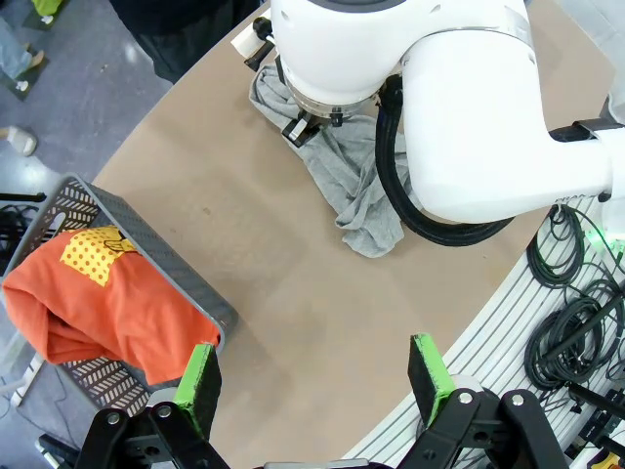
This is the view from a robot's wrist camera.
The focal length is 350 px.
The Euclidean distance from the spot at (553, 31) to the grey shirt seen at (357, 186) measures 56.3 cm.
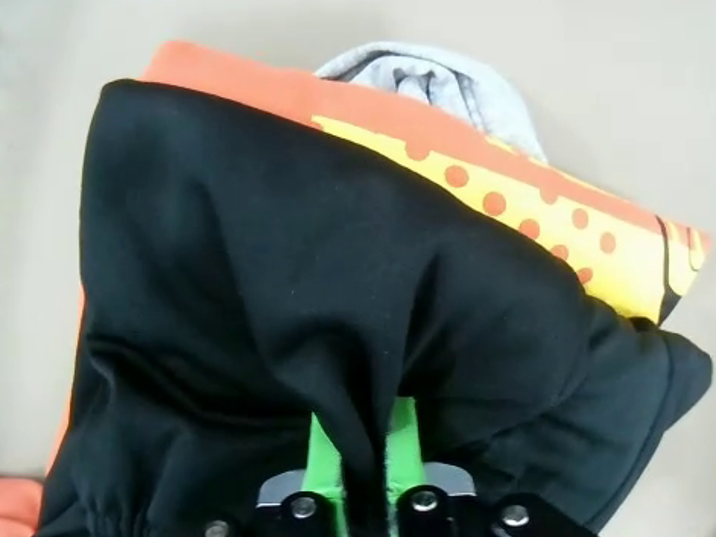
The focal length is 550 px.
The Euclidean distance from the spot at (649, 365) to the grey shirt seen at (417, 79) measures 10.5 cm.
